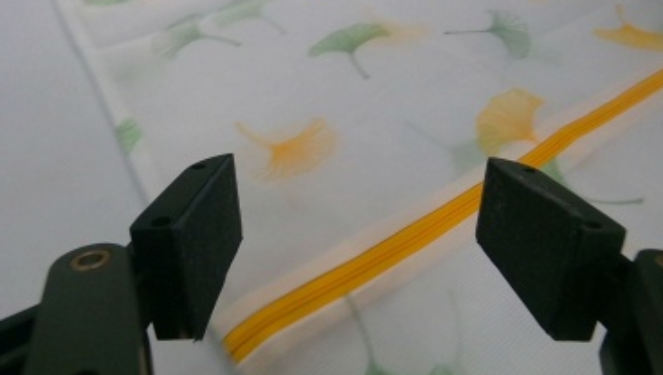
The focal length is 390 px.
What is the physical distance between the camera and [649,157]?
213 mm

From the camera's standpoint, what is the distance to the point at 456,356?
0.154 metres

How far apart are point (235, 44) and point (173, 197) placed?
8.44 inches

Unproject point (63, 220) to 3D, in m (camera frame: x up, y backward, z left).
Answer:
(-0.016, -0.191, 0.131)

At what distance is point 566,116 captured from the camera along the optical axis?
229mm

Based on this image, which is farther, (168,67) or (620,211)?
(168,67)

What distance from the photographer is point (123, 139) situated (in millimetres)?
223

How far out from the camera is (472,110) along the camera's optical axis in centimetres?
23.1

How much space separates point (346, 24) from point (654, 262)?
0.827 ft

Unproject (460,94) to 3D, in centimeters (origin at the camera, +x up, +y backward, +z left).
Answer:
(5.7, -23.9, -7.9)

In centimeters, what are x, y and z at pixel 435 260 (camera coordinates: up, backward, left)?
(-3.3, -17.7, -4.7)

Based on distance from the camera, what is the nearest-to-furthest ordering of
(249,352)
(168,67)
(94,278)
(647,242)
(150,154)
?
(94,278)
(249,352)
(647,242)
(150,154)
(168,67)

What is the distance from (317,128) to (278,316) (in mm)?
106

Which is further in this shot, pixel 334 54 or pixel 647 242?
pixel 334 54

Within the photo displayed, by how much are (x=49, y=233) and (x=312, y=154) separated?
13.4 cm

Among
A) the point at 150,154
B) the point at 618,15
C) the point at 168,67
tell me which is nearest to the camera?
the point at 150,154

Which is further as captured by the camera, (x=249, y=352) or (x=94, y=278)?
(x=249, y=352)

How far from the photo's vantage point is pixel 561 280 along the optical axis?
0.251 feet

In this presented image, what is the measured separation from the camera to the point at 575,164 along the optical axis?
0.685 ft

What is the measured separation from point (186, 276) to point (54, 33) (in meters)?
0.300

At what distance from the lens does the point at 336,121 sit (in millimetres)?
225

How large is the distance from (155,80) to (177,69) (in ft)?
0.050

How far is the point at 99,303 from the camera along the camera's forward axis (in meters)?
0.061
